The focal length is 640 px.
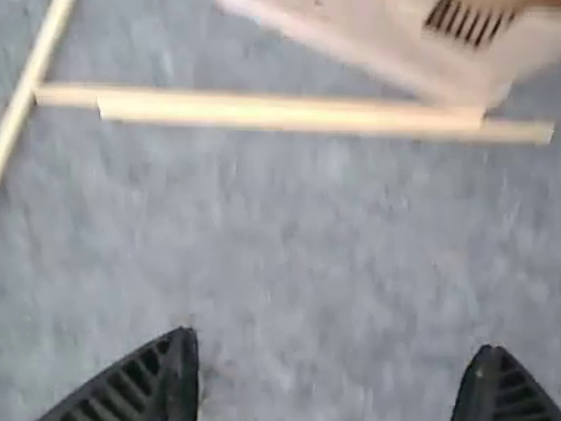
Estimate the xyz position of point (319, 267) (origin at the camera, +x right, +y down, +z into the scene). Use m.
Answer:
(0.017, 0.025, 0.283)

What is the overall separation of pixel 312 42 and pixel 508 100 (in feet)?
0.290

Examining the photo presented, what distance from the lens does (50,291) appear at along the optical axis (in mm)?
283

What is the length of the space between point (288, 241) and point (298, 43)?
0.285 ft

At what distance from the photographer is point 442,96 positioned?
0.932 feet

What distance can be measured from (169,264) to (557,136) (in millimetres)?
177

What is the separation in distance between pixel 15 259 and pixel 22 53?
9.2 cm

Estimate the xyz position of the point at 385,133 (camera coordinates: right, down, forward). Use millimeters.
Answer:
(46, -33, 286)

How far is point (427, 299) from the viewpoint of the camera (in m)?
0.283

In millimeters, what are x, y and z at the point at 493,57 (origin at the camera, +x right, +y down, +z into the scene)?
(74, -53, 234)

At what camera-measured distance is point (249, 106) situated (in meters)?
0.283

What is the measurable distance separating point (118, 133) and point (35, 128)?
0.037 metres

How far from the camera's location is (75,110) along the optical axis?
28.7 cm

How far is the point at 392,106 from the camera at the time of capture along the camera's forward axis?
28.4 centimetres

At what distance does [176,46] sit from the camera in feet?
0.947

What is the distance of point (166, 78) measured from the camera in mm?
287

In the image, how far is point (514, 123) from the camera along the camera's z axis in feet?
0.938

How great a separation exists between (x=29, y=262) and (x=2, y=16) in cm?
11.1
